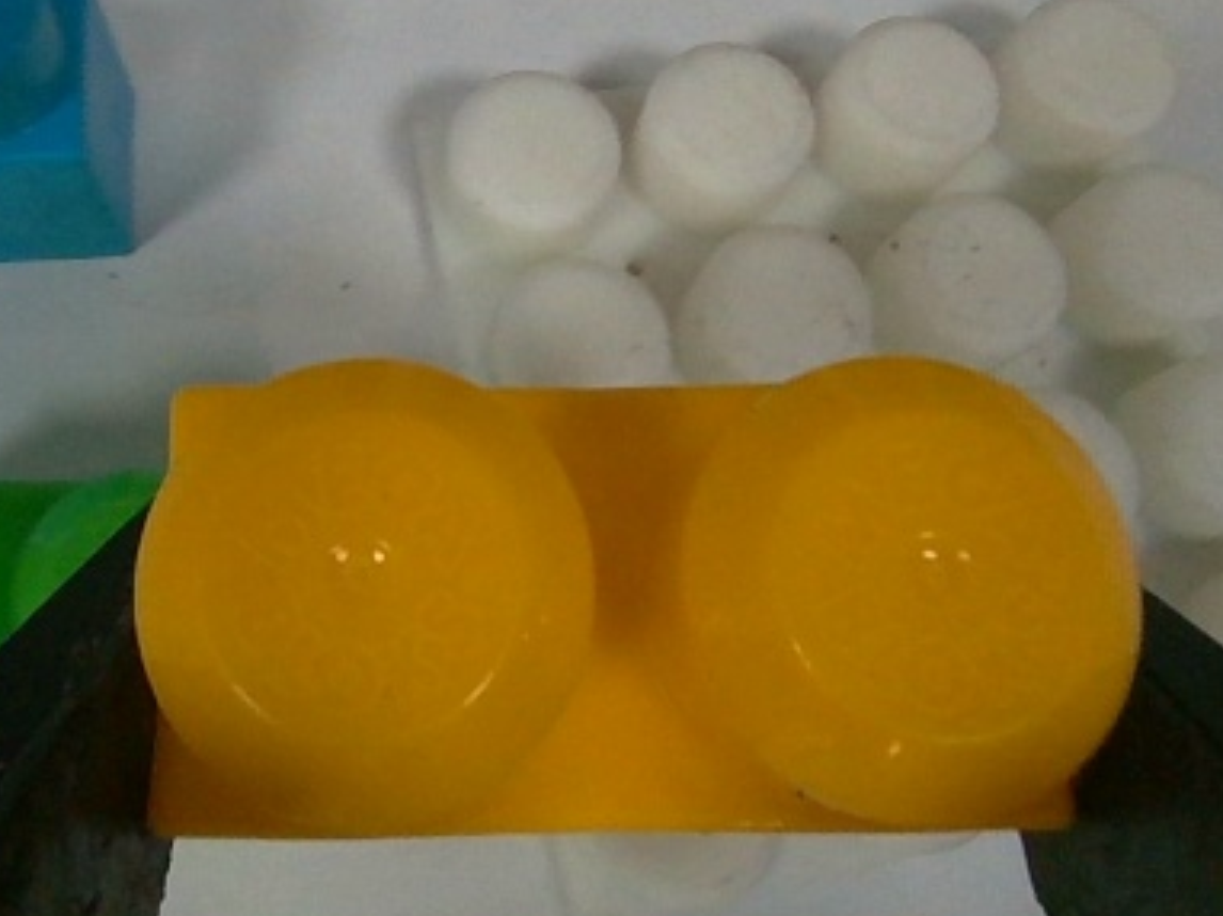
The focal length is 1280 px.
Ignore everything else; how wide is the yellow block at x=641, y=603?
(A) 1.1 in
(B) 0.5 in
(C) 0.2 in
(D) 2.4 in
A
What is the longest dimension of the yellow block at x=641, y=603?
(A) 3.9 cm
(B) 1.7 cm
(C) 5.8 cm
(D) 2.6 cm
C
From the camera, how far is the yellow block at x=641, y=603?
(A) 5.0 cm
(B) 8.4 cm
B
